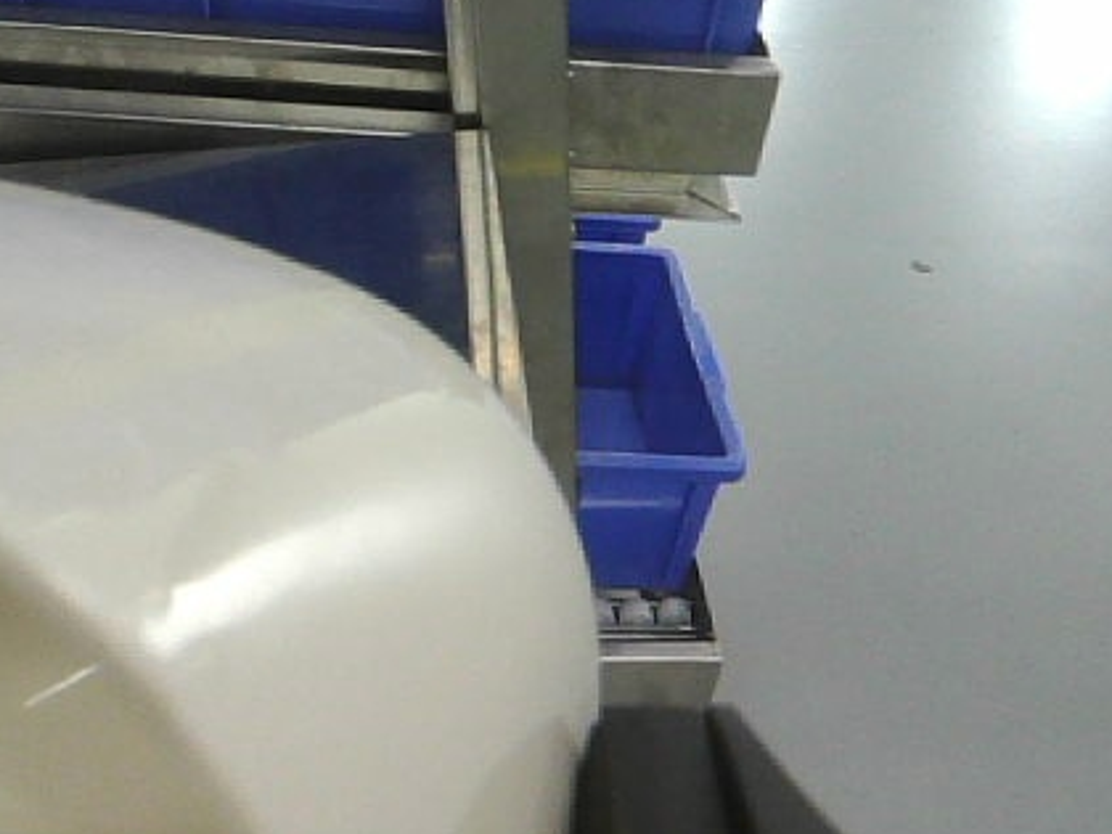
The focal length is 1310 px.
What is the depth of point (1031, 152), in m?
2.425
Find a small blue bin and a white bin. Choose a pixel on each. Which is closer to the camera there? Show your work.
Small blue bin: at (647, 385), depth ≈ 140.7 cm
White bin: at (80, 520), depth ≈ 7.3 cm
Comparison: 7.3 < 140.7
Closer: white bin
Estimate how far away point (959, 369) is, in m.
1.803
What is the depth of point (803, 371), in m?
1.868
